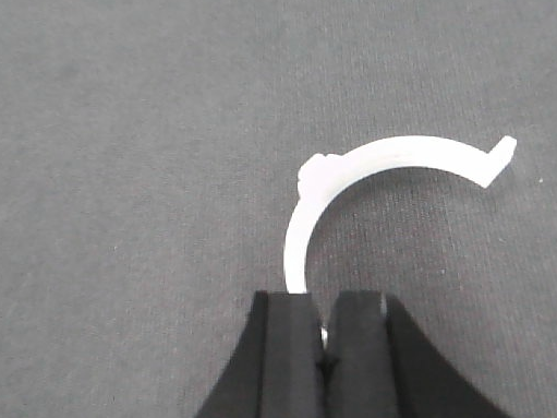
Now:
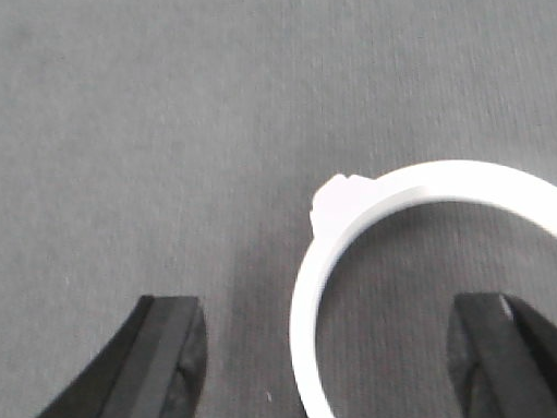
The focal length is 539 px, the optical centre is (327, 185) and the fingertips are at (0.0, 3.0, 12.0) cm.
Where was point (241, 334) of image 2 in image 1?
[250, 276]
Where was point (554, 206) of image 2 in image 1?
[478, 165]
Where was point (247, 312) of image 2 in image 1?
[254, 260]
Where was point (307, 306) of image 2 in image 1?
[297, 251]
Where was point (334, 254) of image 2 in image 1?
[316, 213]
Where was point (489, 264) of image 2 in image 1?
[435, 211]
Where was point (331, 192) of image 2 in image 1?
[312, 167]
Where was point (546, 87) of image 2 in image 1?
[476, 80]
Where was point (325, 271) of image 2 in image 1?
[310, 226]
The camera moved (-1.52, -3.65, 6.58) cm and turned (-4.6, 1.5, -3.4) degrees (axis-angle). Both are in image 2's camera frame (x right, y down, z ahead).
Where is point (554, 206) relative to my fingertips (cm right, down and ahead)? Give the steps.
Same point in image 1: (478, 165)
Lens distortion: small
With the camera's turn undone = (478, 165) rotated by (4.6, -1.5, 3.4) degrees = (466, 130)
Disparity in x = 466 - 554 = -88 px
Pixels from centre = 466 - 327 = 139 px
Depth = (focal length * move right - pixels from centre * move ahead) / disparity = (539 * (-1.52) - 139 * 6.58) / (-88) = (-819.28 - 914.62) / (-88) = -1733.9 / (-88) = 19.7 cm
Right of the camera = (x - centre x) * depth / focal length = (554 - 327) * 19.7 / 539 = 8.3 cm
Down from the camera = (y - centre y) * depth / focal length = (206 - 185) * 19.7 / 539 = 0.8 cm
From the fingertips = (right, down, depth) - fingertips = (8.3, 0.8, 19.7) - (0.0, 3.0, 12.0) = (8.3, -2.2, 7.7) cm
Would the fingertips close on that exact spot? no
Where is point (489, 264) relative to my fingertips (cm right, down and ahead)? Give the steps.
Same point in image 1: (435, 211)
Lens distortion: small
With the camera's turn undone = (435, 211) rotated by (4.6, -1.5, 3.4) degrees = (420, 174)
Disparity in y = 174 - 264 = -90 px
Pixels from centre = 174 - 185 = -11 px
Depth = (focal length * move down - pixels from centre * move ahead) / disparity = (539 * (-3.65) - (-11) * 6.58) / (-90) = (-1967.35 - (-72.38)) / (-90) = -1894.97 / (-90) = 21.1 cm
Right of the camera = (x - centre x) * depth / focal length = (489 - 327) * 21.1 / 539 = 6.3 cm
Down from the camera = (y - centre y) * depth / focal length = (264 - 185) * 21.1 / 539 = 3.1 cm
From the fingertips = (right, down, depth) - fingertips = (6.3, 3.1, 21.1) - (0.0, 3.0, 12.0) = (6.3, 0.1, 9.1) cm
Would the fingertips close on that exact spot? no
